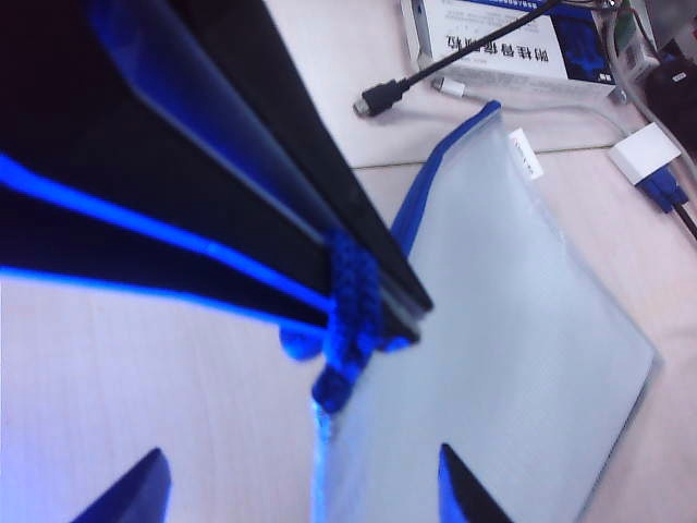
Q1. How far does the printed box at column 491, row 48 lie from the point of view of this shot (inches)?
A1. Seen from the camera, the printed box at column 491, row 48 lies at a depth of 16.9in.

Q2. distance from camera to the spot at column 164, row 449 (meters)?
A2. The z-distance from the camera to the spot at column 164, row 449 is 0.275m.

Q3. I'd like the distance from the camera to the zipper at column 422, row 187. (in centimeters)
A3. Along the camera's viewing axis, the zipper at column 422, row 187 is 37.7cm out.

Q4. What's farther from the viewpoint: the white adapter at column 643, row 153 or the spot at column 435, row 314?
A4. Between the white adapter at column 643, row 153 and the spot at column 435, row 314, the one lying at greater depth is the white adapter at column 643, row 153.

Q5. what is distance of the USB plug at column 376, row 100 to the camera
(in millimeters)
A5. The estimated depth of the USB plug at column 376, row 100 from the camera is 391mm.

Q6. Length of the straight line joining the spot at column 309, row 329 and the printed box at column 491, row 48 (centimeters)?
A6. Going straight from the spot at column 309, row 329 to the printed box at column 491, row 48 covers 41.8cm.

